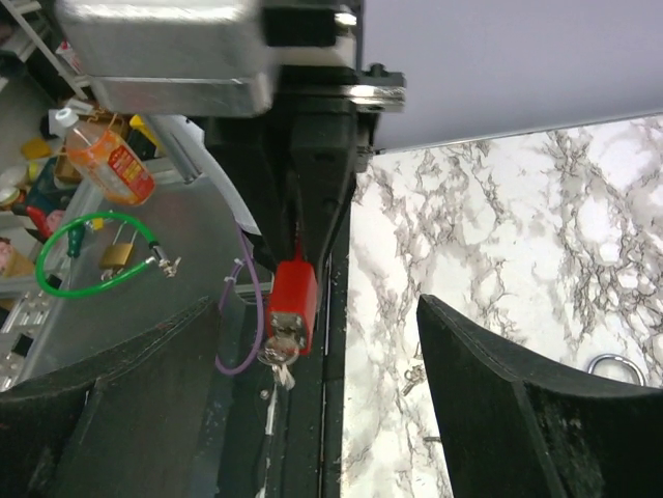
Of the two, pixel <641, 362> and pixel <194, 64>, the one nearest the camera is pixel <194, 64>.
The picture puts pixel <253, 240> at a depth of 53.2 cm.
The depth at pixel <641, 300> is 48.6 cm.
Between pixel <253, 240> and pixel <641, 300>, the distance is 48.5 cm.
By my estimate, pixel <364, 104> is 14.3 cm from the camera.
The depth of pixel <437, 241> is 60.4 cm.
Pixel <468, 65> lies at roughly 64.8 cm from the camera.
